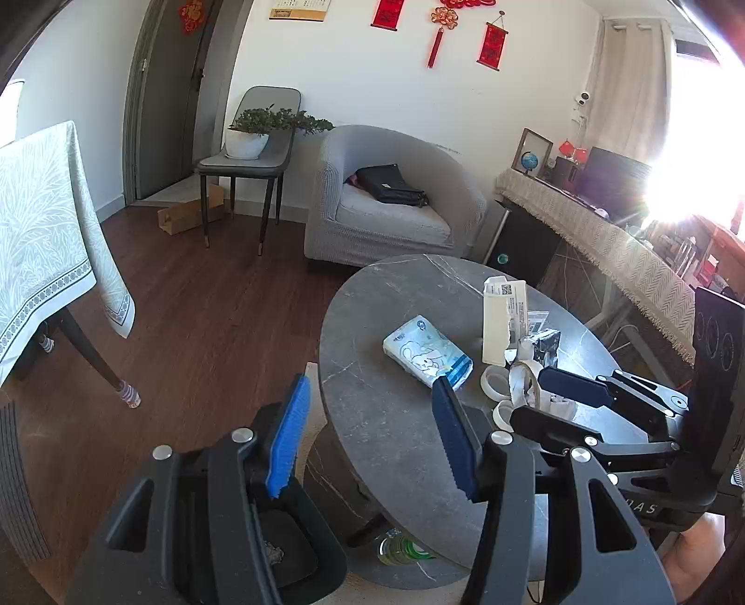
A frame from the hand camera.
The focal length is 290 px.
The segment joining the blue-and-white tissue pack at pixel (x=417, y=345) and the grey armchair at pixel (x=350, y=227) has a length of 89.2 centimetres.
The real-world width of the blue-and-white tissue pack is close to 7.6 centimetres.
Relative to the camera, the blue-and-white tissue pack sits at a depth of 25.7 centimetres.
